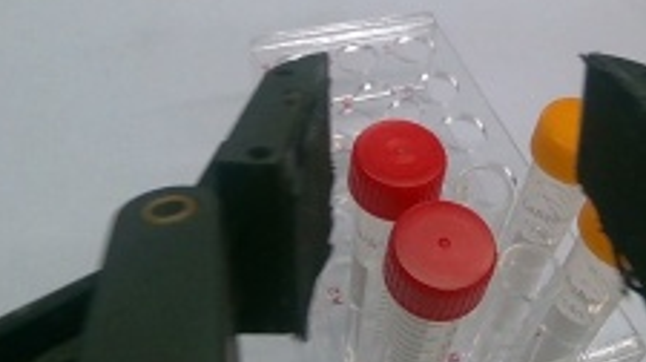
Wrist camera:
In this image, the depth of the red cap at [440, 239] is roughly 11.9 cm.
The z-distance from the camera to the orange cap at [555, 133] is 15.1 cm.
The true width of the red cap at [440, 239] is 2.0 cm.
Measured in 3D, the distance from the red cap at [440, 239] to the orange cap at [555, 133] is 4.7 cm.
